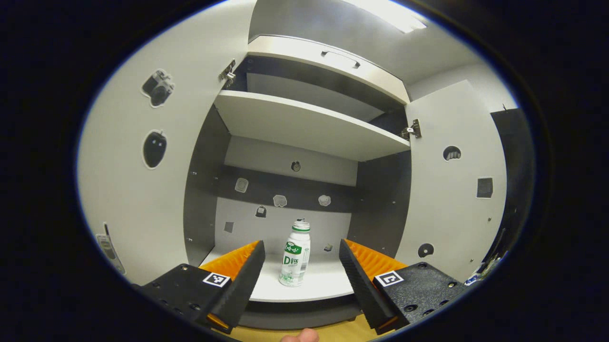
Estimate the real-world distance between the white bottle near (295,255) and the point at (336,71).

0.489 m

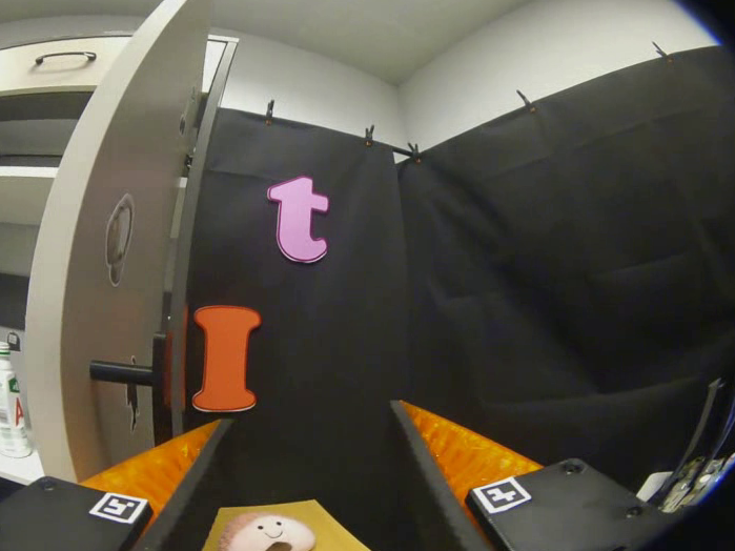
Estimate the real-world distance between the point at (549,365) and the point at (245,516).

0.795 m

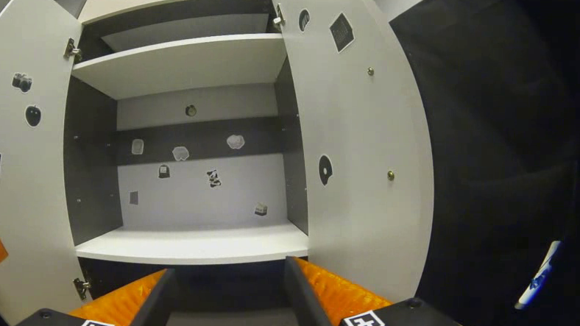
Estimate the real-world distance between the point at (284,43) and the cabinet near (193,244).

0.517 m

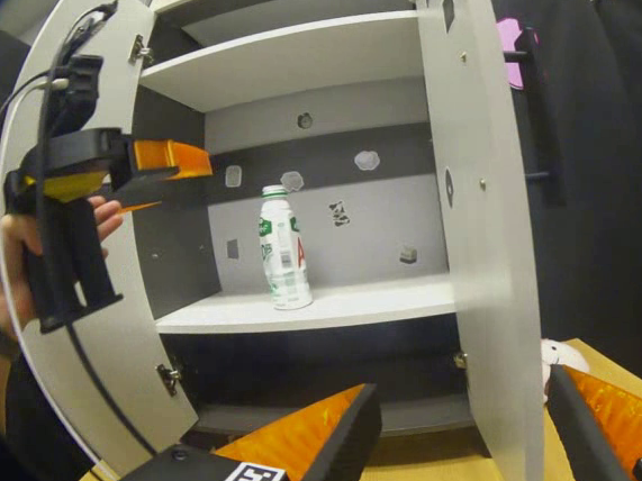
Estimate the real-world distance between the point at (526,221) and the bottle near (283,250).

0.430 m

